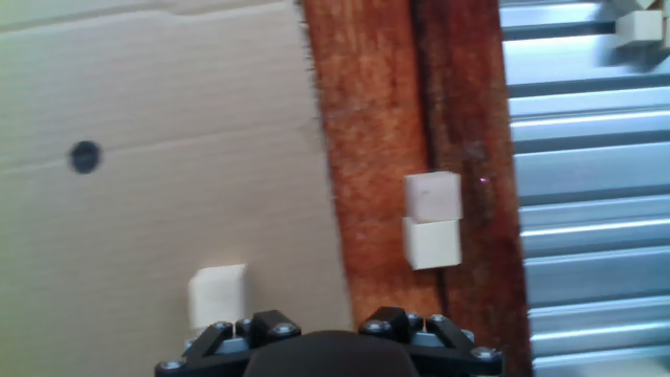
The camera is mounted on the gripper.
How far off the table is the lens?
~13.1 inches

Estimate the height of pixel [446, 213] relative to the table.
~1.2 inches

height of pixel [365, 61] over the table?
~0.0 inches

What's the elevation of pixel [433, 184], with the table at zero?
~1.2 inches

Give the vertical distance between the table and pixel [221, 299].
~1.6 inches

